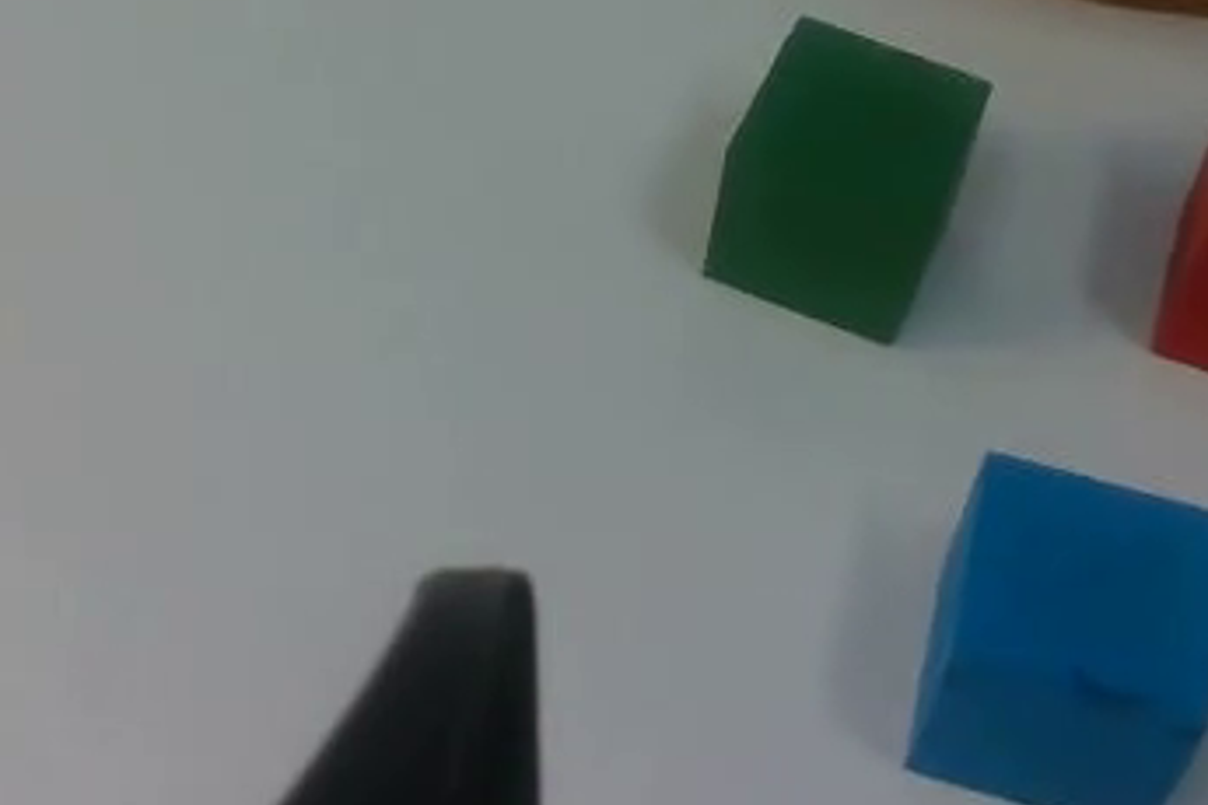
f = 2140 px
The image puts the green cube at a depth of 48.3 cm.
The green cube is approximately 5.1 cm in width.
